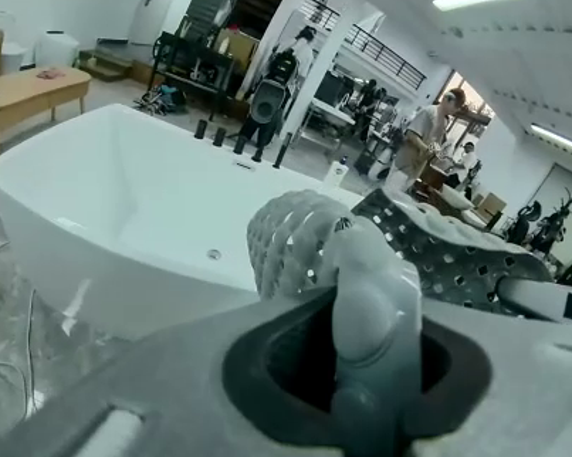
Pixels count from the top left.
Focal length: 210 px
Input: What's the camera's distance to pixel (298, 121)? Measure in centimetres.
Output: approx. 286.9 centimetres
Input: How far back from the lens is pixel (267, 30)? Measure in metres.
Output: approx. 2.300 metres
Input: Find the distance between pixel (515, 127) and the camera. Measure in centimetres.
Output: approx. 245.5 centimetres
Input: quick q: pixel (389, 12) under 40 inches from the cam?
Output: no
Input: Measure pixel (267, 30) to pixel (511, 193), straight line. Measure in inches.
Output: approx. 224.8 inches
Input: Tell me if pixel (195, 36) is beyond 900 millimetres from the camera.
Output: yes
